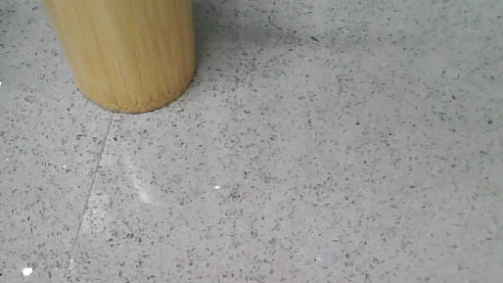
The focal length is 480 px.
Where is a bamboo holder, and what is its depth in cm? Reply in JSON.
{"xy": [125, 37], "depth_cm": 25.1}
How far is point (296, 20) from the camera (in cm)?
34.4
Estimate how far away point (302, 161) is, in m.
0.29
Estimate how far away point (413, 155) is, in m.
0.29
